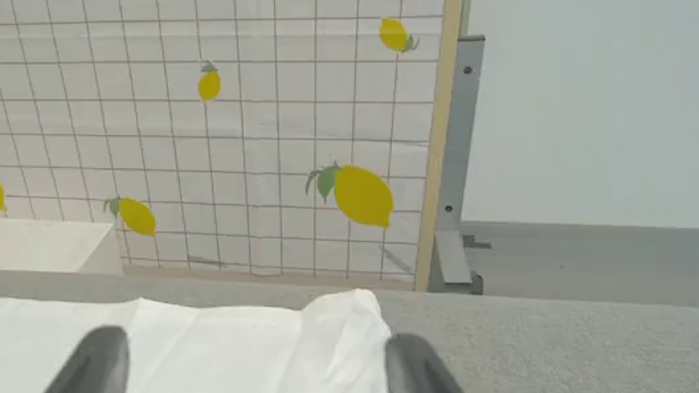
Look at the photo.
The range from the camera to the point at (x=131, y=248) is 92.1 cm.
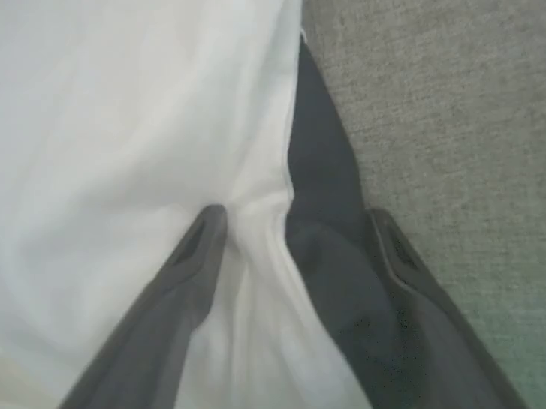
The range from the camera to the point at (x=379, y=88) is 9.2 cm.
